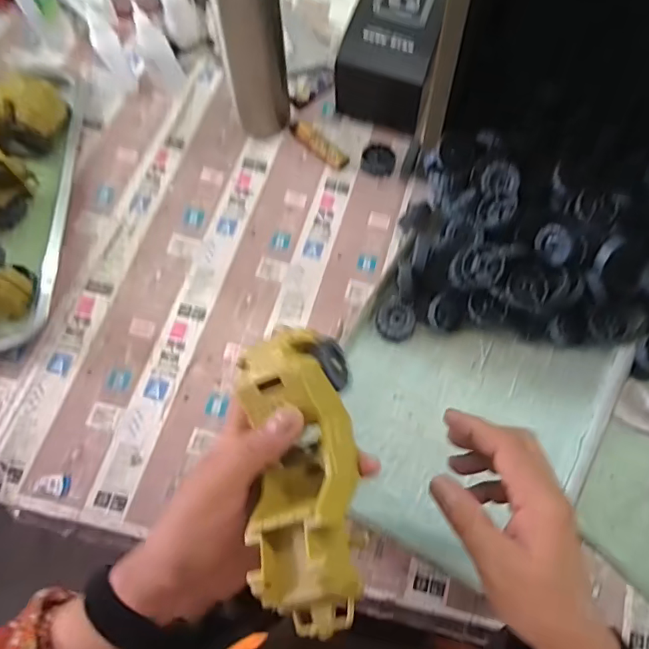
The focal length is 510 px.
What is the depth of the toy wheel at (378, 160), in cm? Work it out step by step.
Edge pixels: (360, 160), (396, 160)
Actual size ≈ 4.1 cm
Size in pixels = 396 - 360 = 36 px
Depth = focal length * actual size / size in pixels = 510 * 4.1 / 36 = 58.1 cm
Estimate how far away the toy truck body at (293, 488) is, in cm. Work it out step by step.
Edge pixels: (291, 328), (310, 638)
Actual size ≈ 18.0 cm
Size in pixels = sqrt((310 - 291)^2 + (638 - 328)^2) = 311 px
Depth = focal length * actual size / size in pixels = 510 * 18.0 / 311 = 29.5 cm
